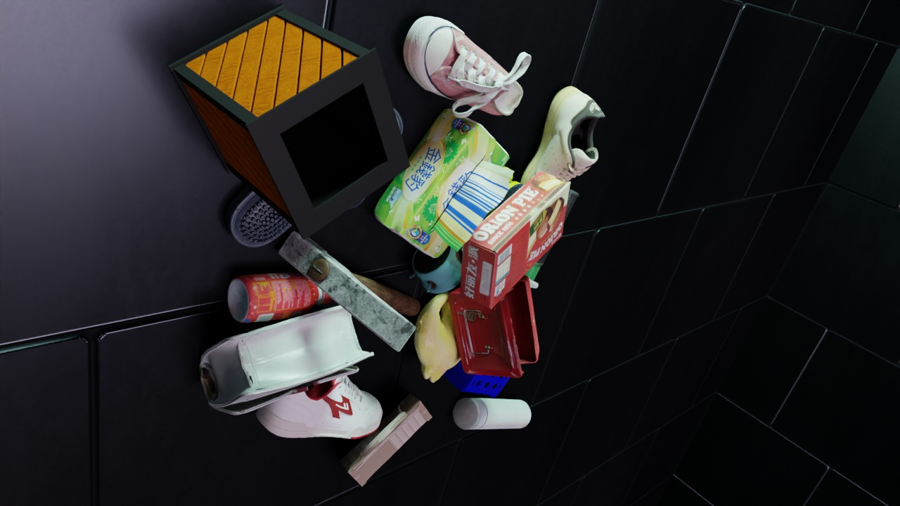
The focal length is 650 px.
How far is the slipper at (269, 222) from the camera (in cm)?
79.3
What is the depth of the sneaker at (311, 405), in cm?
101.1
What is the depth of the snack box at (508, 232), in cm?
101.6
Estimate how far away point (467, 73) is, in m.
0.83
